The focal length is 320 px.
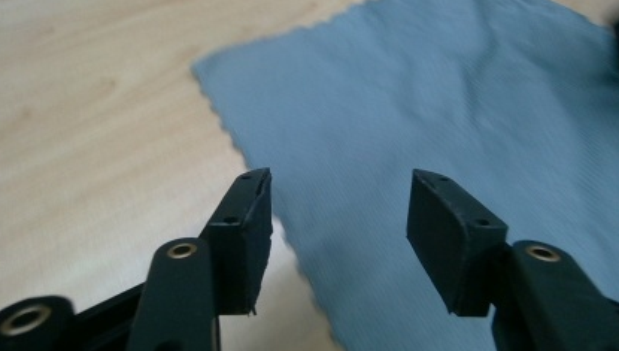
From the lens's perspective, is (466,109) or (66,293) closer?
(66,293)

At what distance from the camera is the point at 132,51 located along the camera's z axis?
189 millimetres

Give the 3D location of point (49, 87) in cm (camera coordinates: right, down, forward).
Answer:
(-14.0, -4.8, 17.4)

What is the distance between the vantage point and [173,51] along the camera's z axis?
0.190m

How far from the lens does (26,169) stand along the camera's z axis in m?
0.147

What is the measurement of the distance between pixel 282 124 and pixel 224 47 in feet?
0.229

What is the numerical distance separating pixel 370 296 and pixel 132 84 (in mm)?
163

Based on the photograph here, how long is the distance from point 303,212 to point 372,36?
0.416 ft

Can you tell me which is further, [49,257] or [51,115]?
[51,115]

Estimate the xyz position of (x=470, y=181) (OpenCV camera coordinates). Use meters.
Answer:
(0.075, 0.003, 0.149)

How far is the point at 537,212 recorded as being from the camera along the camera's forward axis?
0.464 feet

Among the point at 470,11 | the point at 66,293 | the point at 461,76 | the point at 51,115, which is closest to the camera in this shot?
the point at 66,293

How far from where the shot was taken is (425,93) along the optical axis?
0.178 meters

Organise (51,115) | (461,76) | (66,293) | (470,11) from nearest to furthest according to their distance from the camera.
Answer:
(66,293) < (51,115) < (461,76) < (470,11)

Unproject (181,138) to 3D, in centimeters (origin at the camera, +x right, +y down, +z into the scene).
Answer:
(-6.3, -1.8, 15.8)

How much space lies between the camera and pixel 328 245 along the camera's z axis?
133 mm

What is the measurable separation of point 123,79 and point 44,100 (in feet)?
0.131

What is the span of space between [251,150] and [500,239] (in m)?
0.114

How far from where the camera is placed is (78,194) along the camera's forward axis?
0.141 metres

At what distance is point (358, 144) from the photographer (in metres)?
0.159

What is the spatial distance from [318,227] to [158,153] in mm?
84

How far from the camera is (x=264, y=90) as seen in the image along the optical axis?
176mm
